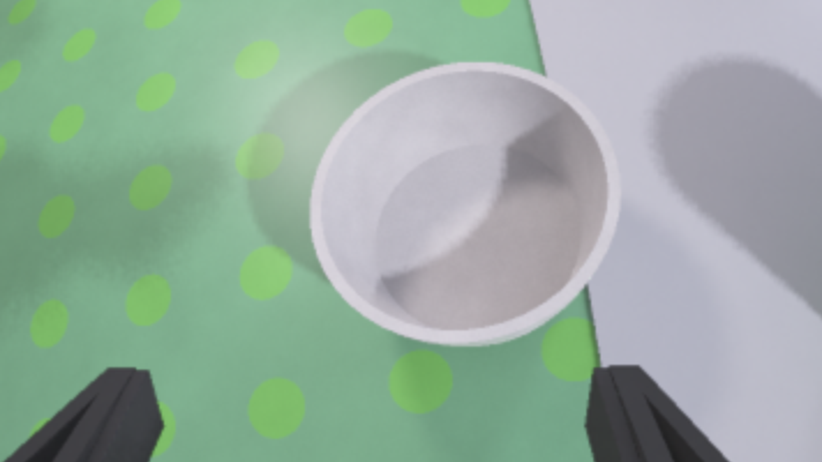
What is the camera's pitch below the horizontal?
Approx. 63 deg
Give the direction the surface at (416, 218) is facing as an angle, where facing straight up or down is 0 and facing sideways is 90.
Approx. 0 deg
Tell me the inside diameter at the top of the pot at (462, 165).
Approx. 4 inches
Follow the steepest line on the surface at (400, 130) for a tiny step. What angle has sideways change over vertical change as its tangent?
Approx. 14 deg
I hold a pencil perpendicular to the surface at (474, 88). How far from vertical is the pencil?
Approx. 78 deg
